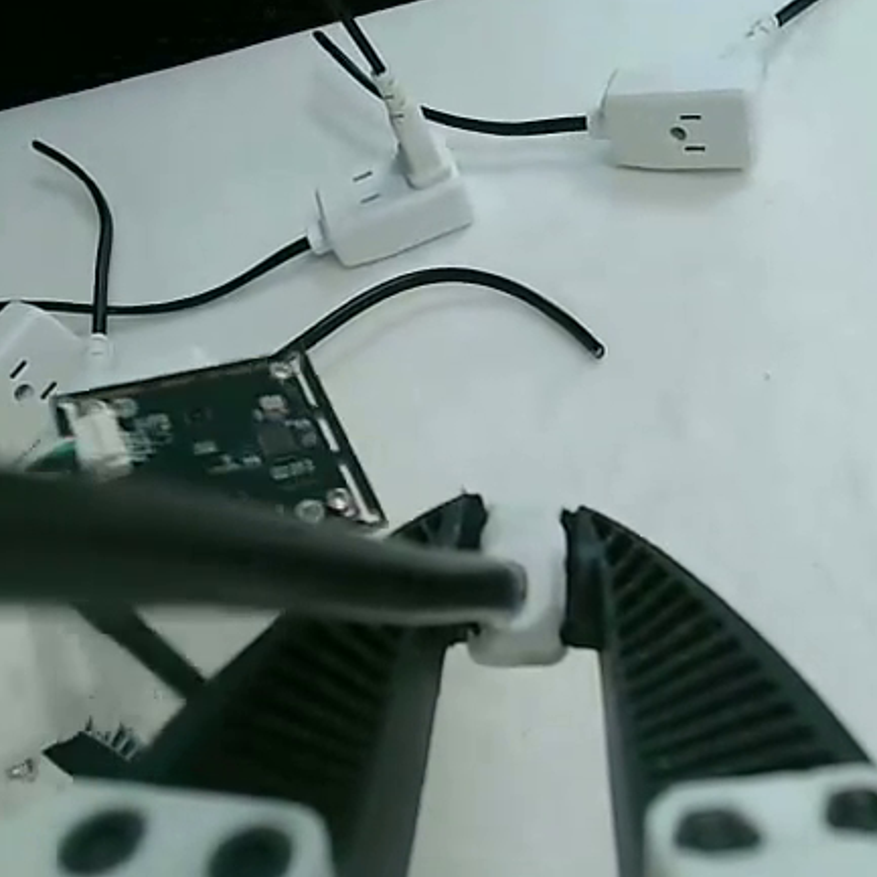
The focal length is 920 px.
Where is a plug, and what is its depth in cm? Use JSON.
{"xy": [675, 118], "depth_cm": 26.8}
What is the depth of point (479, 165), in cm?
30.9
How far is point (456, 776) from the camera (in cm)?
21.1
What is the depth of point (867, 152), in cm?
27.3
